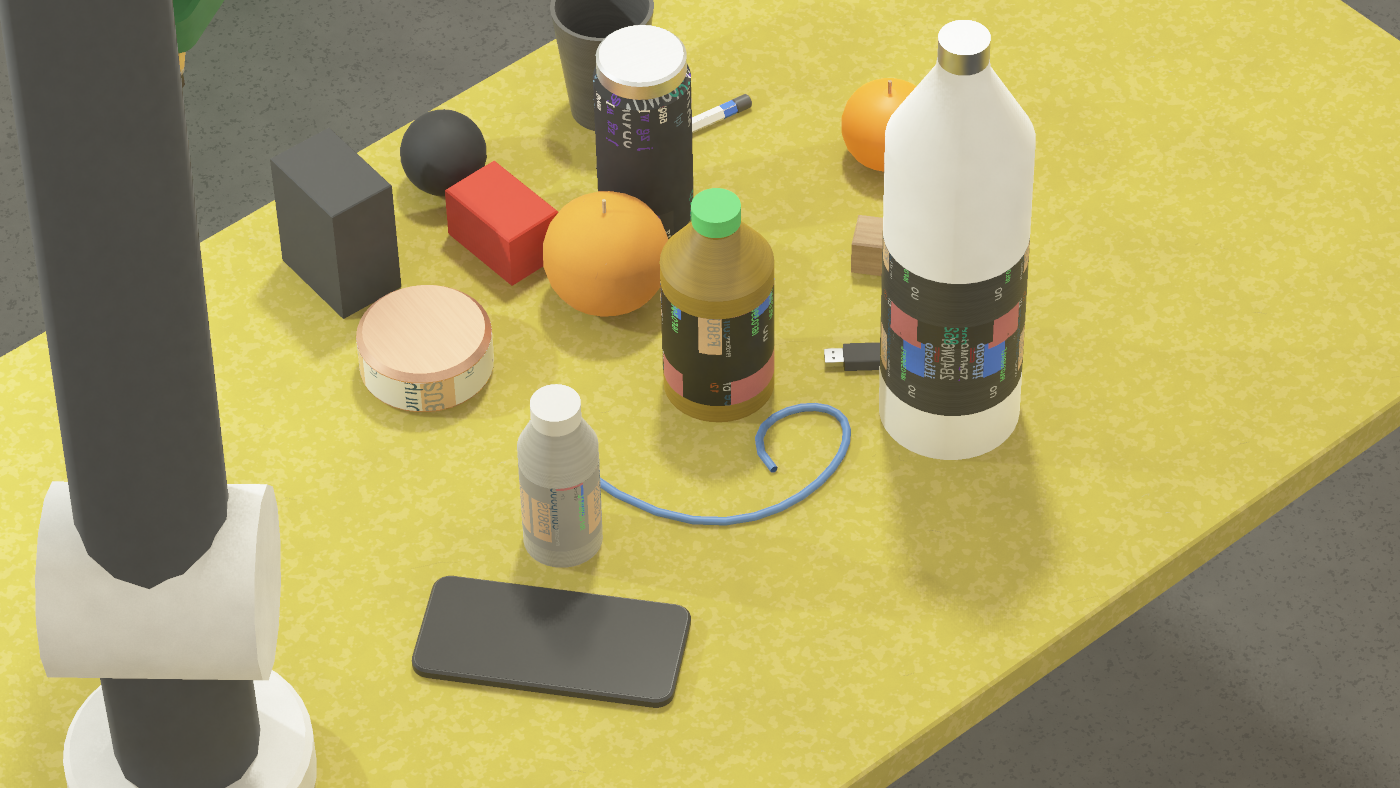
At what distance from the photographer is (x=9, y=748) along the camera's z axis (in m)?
2.47

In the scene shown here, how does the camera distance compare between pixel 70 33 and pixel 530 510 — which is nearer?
pixel 70 33

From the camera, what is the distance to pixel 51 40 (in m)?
2.03

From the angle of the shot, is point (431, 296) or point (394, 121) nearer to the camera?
point (431, 296)

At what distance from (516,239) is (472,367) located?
106 millimetres

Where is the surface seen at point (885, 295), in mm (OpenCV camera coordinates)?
(112, -59, 2550)

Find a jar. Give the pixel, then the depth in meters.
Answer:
[645, 121], 2.659 meters

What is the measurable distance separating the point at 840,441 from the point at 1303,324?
0.31 meters

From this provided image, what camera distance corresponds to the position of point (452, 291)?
105.04 inches

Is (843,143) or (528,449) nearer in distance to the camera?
(528,449)

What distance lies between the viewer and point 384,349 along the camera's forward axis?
263.4cm

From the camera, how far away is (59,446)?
2.63 m

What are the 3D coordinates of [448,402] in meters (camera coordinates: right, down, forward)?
(-0.157, 0.005, 2.638)

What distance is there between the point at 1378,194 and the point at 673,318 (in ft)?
1.64

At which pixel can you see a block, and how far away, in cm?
(499,221), 270.1 cm

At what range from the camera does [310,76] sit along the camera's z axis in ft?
12.96

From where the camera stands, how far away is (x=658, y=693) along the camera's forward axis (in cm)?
247.8

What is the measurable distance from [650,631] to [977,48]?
0.40 meters

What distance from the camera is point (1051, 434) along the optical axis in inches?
103.33
